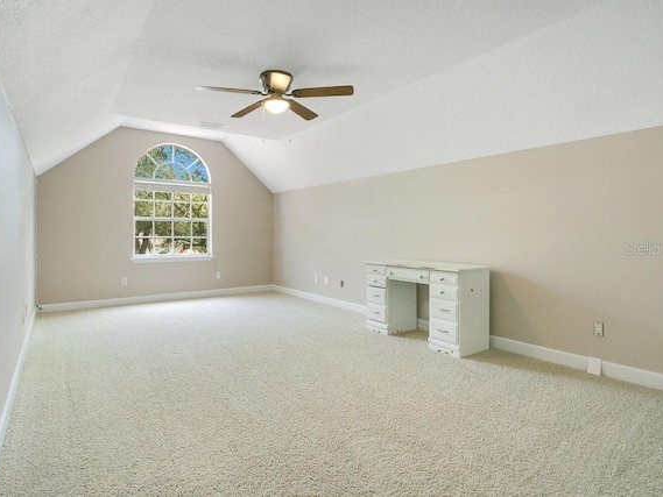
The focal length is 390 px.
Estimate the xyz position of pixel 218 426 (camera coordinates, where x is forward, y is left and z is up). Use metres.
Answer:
(2.29, 0.67, -1.06)

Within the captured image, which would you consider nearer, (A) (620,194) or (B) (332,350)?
(A) (620,194)

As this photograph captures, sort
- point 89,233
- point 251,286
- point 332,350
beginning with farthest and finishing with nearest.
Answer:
point 251,286 > point 89,233 > point 332,350

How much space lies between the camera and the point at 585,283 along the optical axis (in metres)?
3.30

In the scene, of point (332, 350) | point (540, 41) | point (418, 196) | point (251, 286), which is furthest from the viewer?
point (251, 286)

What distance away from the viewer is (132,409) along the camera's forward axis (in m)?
2.52

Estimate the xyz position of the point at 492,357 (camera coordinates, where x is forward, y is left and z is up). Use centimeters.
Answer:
(363, -148, -101)

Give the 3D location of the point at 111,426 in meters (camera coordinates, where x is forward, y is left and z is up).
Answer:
(2.28, 1.31, -1.06)

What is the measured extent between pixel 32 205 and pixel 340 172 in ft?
13.1

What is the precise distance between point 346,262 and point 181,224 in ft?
10.1

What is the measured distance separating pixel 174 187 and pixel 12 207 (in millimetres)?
3890

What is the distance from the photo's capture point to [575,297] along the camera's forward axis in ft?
11.0

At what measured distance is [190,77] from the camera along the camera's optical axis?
3424 millimetres

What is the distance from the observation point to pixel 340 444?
2109 millimetres

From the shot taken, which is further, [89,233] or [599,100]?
[89,233]

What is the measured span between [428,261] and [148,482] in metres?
3.61

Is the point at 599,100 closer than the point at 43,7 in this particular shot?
No

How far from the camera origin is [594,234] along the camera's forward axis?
127 inches

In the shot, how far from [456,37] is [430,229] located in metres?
2.27

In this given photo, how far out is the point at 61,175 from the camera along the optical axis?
5.61 m

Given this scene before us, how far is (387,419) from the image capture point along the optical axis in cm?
240

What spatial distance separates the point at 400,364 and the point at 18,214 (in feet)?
11.4

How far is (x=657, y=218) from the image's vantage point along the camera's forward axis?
2.89 meters
